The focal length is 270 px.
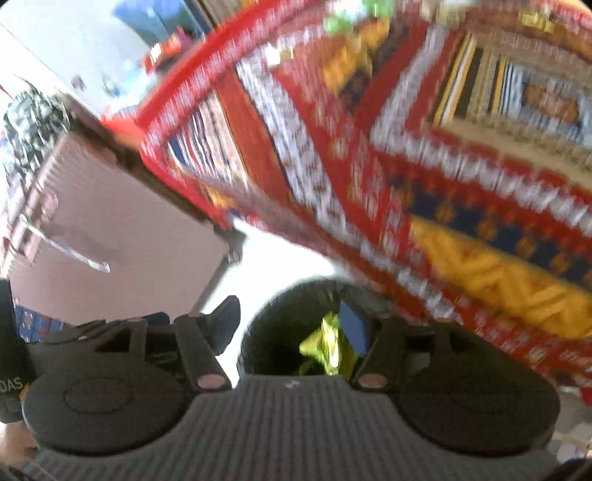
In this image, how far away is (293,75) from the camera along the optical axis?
297 mm

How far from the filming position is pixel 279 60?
0.33 m

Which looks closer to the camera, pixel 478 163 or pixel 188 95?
pixel 478 163

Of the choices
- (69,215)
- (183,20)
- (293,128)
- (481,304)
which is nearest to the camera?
(481,304)

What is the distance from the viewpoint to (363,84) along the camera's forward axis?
0.24 m

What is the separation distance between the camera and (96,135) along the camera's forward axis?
53.4cm

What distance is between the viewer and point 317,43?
0.32 metres

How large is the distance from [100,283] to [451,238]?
80.4 centimetres

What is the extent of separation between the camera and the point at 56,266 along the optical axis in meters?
0.50

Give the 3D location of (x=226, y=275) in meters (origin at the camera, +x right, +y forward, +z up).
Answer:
(-0.253, 1.041, -0.154)

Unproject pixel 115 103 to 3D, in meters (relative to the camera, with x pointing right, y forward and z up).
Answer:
(-0.421, 0.507, 0.315)

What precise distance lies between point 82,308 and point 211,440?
82.3 cm

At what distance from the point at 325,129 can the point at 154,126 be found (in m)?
0.27

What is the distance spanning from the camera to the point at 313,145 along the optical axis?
0.767ft

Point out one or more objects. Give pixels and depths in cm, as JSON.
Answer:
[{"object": "black-lined bin", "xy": [296, 333], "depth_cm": 52.7}, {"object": "woven red patterned cloth", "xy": [426, 166], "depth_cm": 18.3}]

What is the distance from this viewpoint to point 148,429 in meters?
0.04

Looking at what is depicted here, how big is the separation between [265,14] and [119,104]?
37.5cm

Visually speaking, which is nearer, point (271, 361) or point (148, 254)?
point (271, 361)
